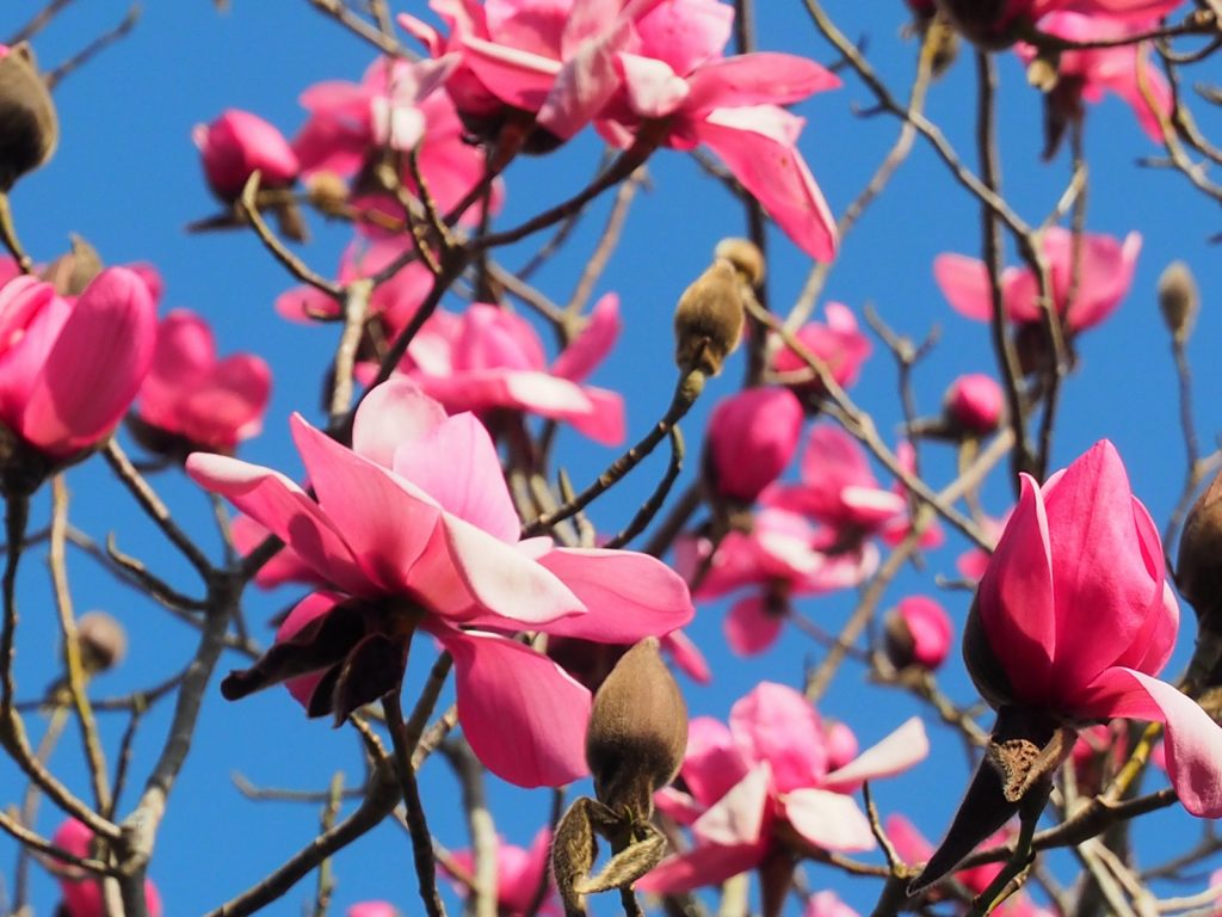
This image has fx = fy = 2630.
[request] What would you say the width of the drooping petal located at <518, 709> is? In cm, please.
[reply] Approx. 4.0 cm.
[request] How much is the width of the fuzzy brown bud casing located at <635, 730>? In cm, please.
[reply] Approx. 3.0 cm.
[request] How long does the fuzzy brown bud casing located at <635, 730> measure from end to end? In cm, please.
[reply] Approx. 5.5 cm.
